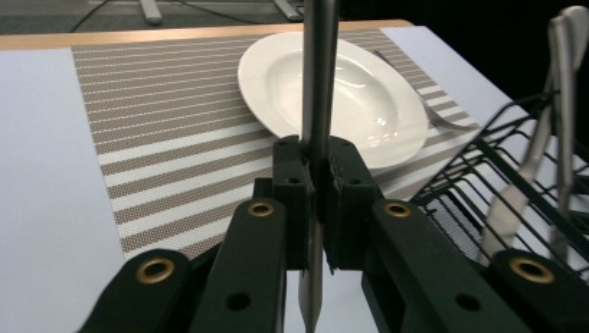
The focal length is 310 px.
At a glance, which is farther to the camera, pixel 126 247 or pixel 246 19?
pixel 246 19

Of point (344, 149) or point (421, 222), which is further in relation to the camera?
point (344, 149)

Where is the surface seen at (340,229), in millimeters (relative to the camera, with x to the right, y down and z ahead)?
(12, 17, 83)

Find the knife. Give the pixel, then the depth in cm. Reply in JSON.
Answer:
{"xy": [318, 81], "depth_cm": 8.7}

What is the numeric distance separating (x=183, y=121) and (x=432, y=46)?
0.46 m

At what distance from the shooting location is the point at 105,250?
21.0 cm

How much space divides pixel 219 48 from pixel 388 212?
36.2cm

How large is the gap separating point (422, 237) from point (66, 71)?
354 mm

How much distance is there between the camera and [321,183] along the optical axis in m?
0.10

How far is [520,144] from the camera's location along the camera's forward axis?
1.397 ft

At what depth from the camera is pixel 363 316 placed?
230 millimetres

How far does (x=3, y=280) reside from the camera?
0.18 metres

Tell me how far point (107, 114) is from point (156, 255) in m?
0.27

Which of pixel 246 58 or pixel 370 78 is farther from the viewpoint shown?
pixel 370 78

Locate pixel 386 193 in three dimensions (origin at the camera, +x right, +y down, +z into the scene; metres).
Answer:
(0.091, 0.027, 0.309)

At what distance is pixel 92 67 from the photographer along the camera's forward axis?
308mm

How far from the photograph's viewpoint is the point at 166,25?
1.45m

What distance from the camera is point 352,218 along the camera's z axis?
0.269 feet
